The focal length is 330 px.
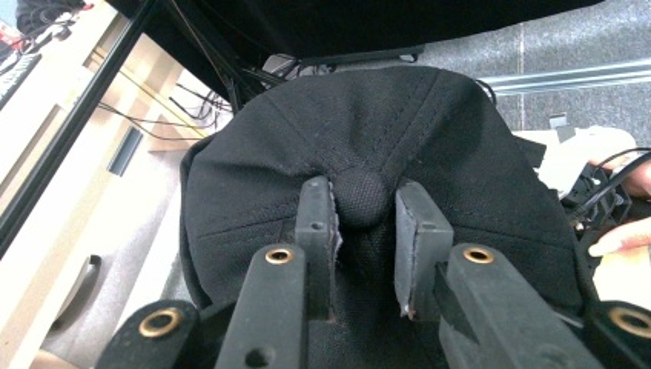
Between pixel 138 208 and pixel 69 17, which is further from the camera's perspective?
pixel 138 208

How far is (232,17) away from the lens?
137.0 centimetres

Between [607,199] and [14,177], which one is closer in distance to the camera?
[607,199]

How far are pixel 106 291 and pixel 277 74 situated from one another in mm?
1337

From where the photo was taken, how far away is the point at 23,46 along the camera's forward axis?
1.325 meters

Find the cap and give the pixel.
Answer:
[369,154]

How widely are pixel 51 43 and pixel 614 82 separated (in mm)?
1973

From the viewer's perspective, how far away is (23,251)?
1.091 metres

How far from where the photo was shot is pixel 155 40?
3.826 ft

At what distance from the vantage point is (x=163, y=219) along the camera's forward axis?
5.423 ft

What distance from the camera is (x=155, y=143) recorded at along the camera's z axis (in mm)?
1880

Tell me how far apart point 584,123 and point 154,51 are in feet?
5.481

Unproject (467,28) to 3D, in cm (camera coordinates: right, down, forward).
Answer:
(51.8, -57.1, 121.1)

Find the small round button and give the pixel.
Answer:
(361, 197)

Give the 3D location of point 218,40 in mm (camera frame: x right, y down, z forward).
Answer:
(-424, -570, 1315)

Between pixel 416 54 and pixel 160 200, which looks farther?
pixel 160 200

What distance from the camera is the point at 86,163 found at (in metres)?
1.250

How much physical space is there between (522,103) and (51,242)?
171.3 cm

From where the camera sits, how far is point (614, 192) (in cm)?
30.1
